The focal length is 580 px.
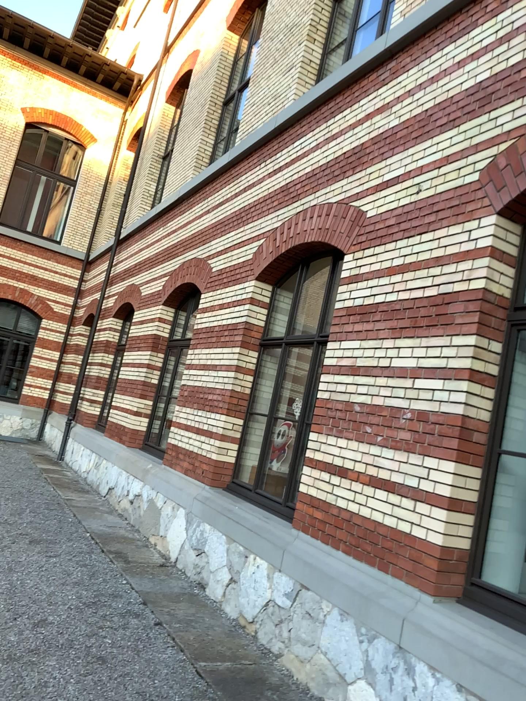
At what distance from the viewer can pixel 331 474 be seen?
440cm

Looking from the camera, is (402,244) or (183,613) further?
(183,613)

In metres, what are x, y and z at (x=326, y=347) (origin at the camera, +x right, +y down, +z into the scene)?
(0.54, 0.04, 4.89)

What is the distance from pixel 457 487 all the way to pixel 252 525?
2134 mm

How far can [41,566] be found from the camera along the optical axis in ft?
16.4

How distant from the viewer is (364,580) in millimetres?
3736

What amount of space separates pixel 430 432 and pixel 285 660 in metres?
1.95

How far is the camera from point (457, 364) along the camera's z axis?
3670 mm

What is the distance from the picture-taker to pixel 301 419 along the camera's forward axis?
16.2 feet

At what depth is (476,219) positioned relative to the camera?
12.3 feet

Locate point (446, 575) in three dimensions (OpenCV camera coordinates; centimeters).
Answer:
(107, 134, 336)

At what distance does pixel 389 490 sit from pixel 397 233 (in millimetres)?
1929

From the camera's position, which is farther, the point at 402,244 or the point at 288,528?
the point at 288,528

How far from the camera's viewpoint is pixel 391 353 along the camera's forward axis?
13.7 ft

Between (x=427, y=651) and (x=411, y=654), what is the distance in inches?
5.2

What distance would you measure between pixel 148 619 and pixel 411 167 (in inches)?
159

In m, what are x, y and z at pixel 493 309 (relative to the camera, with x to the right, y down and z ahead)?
(1.40, -0.20, 3.51)

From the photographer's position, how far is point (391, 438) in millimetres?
3953

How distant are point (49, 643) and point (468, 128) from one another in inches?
175

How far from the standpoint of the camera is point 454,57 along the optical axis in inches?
170
